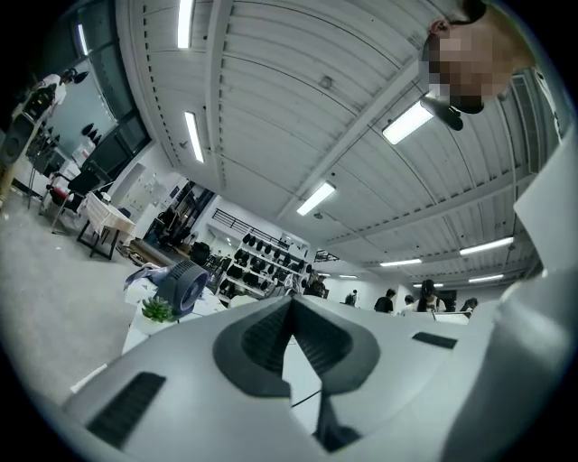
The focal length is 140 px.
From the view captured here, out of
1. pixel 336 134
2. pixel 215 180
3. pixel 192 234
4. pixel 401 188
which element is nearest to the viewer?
pixel 336 134

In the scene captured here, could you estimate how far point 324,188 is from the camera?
205.2cm

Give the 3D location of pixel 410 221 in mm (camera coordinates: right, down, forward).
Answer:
(2301, -167, 2101)

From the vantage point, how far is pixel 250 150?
230.7 cm

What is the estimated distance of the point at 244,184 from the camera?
3.409 metres

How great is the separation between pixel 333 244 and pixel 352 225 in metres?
1.127

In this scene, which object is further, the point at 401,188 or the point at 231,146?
the point at 231,146

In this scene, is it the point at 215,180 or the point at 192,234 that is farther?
the point at 192,234

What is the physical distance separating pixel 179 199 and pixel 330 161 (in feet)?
19.906

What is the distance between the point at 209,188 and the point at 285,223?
264.5 cm

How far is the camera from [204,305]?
0.809 metres

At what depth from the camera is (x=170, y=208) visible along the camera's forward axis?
4.089 m

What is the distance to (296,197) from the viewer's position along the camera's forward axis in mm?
2812

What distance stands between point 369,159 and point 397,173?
489 millimetres

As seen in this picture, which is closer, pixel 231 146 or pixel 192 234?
pixel 231 146

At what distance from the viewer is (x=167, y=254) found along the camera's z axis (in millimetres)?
3538

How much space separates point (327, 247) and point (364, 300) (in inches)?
108.99

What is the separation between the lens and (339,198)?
2623 millimetres

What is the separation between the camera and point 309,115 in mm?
1445

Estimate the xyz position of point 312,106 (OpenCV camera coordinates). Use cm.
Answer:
(28.5, -151.3, 132.1)

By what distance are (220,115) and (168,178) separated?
10.413 feet

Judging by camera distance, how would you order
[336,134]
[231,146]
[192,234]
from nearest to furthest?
[336,134] → [231,146] → [192,234]

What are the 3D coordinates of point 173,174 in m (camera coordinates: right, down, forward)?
(-3.835, -1.852, 3.543)
